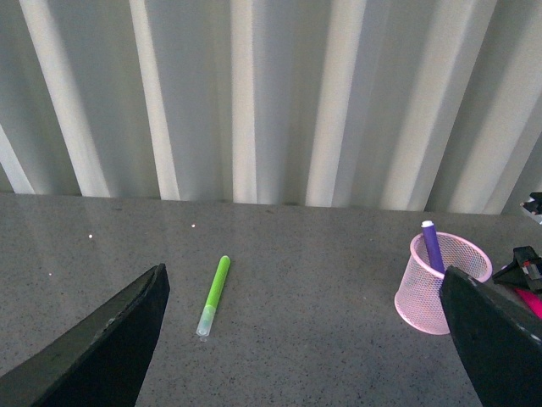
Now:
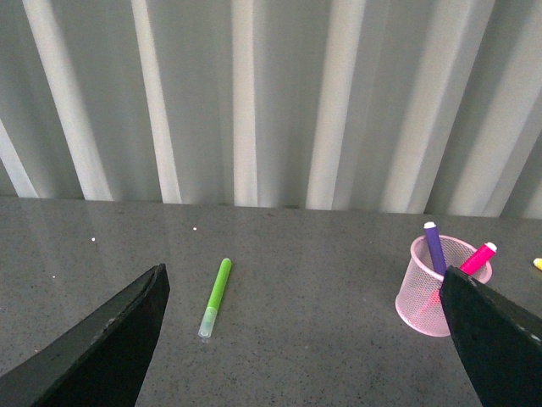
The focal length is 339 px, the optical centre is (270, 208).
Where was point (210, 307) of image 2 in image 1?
[208, 305]
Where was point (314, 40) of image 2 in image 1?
[315, 35]
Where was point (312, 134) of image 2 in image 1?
[311, 131]
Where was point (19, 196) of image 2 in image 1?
[16, 192]
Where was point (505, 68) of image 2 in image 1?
[507, 64]
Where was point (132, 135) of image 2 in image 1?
[130, 131]
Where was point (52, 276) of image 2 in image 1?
[49, 274]
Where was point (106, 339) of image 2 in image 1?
on the gripper
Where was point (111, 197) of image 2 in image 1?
[108, 194]
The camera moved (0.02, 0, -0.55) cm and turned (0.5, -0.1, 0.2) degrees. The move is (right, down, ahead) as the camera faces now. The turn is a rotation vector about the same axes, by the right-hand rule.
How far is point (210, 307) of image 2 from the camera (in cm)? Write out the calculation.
Match in image 1: (208, 305)
Lens distortion: small
Without the rotation = (208, 305) rotated by (-0.5, 0.1, -0.2) degrees = (209, 308)
Shift in x = 209 - 210 = -1 px, too small to triangulate
Depth by eye: about 42.7 cm
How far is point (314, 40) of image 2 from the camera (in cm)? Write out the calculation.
Match in image 1: (315, 35)
Lens distortion: small
Without the rotation = (315, 35) rotated by (-0.5, 0.1, -0.2) degrees = (315, 39)
Shift in x = 315 - 314 = 1 px, too small to triangulate
Depth by eye: about 53.8 cm
